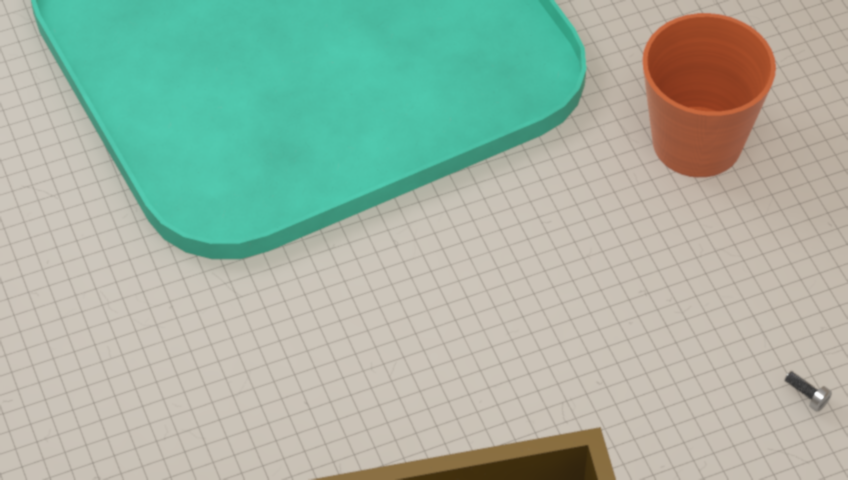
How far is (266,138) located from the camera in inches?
60.52

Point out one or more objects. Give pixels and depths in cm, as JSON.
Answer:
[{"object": "cup", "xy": [708, 81], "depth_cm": 153.5}]

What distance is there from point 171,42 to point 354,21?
120 millimetres

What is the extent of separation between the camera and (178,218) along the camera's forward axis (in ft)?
4.923

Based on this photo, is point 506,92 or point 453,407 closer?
point 453,407

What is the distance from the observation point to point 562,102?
1.537 metres

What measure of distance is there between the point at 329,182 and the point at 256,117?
0.070 m

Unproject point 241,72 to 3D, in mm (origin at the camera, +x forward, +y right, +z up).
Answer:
(1569, -118, 108)

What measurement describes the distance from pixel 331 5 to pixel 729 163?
0.286m

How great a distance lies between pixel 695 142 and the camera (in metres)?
1.484

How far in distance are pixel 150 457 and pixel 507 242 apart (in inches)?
10.21

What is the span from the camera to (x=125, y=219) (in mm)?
1504

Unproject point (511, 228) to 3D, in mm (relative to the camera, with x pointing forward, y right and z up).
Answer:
(1500, 54, 7)

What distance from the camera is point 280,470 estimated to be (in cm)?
140.0

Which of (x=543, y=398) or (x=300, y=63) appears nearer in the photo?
(x=543, y=398)

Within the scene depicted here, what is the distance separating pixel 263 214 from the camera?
1502 millimetres

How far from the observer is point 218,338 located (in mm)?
1453

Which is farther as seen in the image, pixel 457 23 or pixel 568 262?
pixel 457 23
